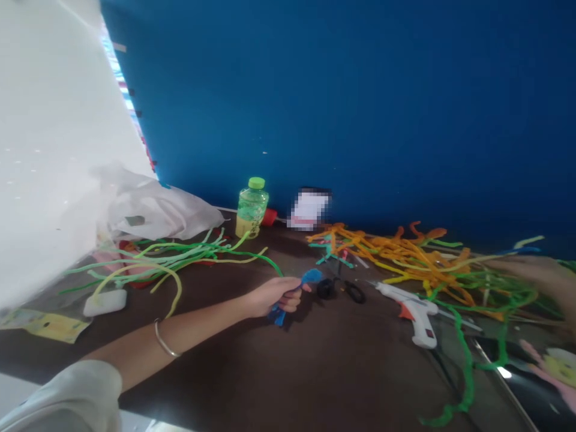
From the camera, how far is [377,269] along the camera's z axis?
1.648ft

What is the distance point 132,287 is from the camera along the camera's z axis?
308mm

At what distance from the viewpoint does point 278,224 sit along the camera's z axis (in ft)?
1.807

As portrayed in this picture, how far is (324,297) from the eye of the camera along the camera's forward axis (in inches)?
15.78

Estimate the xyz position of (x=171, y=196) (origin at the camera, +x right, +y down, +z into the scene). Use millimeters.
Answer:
(-251, -55, 373)

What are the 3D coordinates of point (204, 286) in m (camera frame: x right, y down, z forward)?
(-0.155, 0.174, 0.333)

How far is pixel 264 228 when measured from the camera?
1.776 feet

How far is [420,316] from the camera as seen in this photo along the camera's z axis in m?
0.397

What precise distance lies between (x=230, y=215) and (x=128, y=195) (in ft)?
0.808

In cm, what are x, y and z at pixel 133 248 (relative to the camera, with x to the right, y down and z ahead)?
(-33.9, 9.6, 36.7)

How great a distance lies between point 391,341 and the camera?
0.362m

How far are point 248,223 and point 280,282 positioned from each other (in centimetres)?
17.1

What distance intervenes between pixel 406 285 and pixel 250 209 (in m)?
0.439

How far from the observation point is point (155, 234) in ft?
1.189

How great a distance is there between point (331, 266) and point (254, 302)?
0.720 ft

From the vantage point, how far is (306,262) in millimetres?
464

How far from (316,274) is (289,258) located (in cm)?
10.8

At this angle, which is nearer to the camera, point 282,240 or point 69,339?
point 69,339

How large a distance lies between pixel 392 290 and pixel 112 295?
0.517 metres
